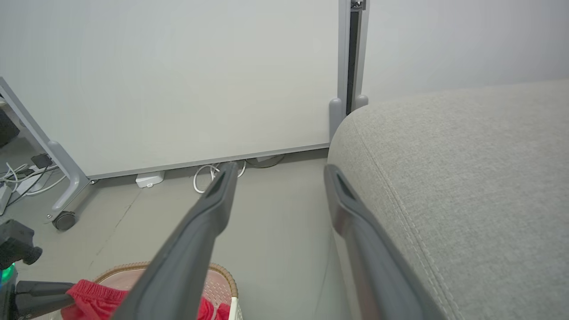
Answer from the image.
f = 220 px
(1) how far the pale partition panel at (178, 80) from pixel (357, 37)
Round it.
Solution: around 0.51 m
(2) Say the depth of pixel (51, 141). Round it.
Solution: around 0.70 m
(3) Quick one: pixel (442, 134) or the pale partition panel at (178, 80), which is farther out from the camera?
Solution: the pale partition panel at (178, 80)
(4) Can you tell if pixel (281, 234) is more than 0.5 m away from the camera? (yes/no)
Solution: yes
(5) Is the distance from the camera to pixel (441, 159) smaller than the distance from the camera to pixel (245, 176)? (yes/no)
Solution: yes
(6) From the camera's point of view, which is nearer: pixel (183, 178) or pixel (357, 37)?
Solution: pixel (357, 37)
